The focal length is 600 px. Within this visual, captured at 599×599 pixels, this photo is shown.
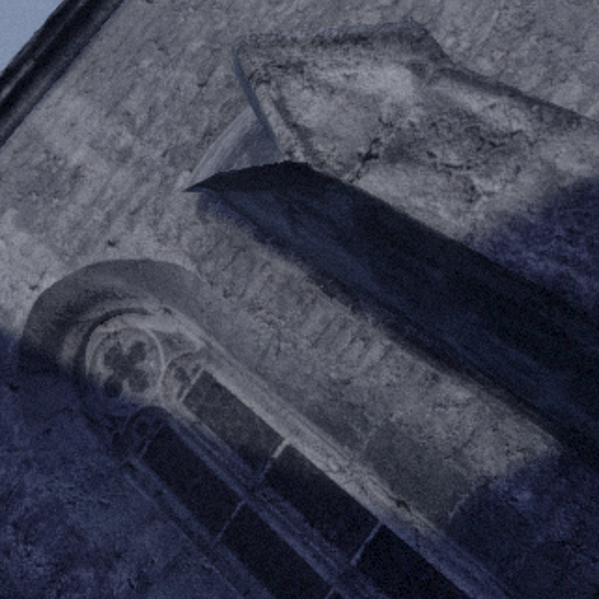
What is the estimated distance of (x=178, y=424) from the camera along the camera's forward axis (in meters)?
3.30

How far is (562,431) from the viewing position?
260 centimetres

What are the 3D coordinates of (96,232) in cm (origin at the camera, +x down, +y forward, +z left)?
(-41, 349, 124)

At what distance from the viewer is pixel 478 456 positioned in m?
2.64

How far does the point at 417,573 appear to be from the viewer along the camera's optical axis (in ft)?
9.16

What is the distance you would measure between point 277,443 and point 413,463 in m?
0.71

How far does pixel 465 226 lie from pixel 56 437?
258cm

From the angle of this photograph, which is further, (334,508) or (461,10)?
(461,10)

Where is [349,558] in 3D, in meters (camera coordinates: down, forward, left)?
(1.19, 2.88, -0.21)

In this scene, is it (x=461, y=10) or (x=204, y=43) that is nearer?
(x=461, y=10)

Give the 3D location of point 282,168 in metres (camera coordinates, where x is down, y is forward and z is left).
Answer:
(-0.46, 2.04, 0.07)

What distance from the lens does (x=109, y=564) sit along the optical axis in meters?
2.87

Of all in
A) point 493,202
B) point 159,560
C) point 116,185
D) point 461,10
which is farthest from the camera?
point 116,185

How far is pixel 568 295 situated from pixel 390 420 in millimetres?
1333

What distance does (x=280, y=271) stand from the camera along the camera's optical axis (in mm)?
3113

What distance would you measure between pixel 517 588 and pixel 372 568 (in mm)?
603

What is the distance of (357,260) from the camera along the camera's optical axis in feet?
8.23

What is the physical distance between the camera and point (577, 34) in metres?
3.11

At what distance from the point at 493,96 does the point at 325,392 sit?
63.2 inches

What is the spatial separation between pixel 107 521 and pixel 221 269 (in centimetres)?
141

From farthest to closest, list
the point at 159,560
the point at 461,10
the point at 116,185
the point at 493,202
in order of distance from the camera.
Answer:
the point at 116,185, the point at 461,10, the point at 159,560, the point at 493,202

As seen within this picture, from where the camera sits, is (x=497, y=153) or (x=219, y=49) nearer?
(x=497, y=153)

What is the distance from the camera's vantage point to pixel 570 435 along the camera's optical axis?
2586 millimetres
